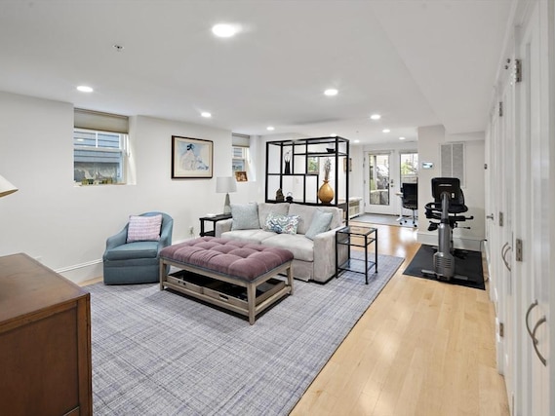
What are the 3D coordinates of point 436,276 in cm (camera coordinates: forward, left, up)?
(382, -203, -87)

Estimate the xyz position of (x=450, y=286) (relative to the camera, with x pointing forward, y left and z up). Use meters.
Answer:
(3.58, -2.07, -0.94)

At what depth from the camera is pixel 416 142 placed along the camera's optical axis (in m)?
8.55

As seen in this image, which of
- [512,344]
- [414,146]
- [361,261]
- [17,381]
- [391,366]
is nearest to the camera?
[17,381]

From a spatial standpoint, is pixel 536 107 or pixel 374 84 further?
pixel 374 84

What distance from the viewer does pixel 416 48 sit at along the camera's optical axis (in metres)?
1.79

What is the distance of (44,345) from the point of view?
109 cm

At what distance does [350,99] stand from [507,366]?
293cm

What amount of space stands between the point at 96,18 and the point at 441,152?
5.59 meters

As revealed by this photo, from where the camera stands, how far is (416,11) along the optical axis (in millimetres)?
1382

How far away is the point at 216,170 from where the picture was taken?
587cm

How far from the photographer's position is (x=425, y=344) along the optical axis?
2375 mm

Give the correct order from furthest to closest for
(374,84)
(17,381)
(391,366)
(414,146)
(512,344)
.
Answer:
(414,146) → (374,84) → (391,366) → (512,344) → (17,381)

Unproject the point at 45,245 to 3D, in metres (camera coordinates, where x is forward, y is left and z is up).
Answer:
(3.65, 2.79, -0.44)

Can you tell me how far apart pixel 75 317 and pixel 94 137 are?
3891mm

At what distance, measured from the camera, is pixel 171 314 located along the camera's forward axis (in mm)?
2919

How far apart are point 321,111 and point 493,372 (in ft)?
11.4

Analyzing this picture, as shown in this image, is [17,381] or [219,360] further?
[219,360]

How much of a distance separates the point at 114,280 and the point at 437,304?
146 inches

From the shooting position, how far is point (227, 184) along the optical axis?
5.29 m

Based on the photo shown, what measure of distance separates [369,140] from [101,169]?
20.9ft

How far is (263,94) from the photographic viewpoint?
3369 millimetres

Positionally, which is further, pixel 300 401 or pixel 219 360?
pixel 219 360
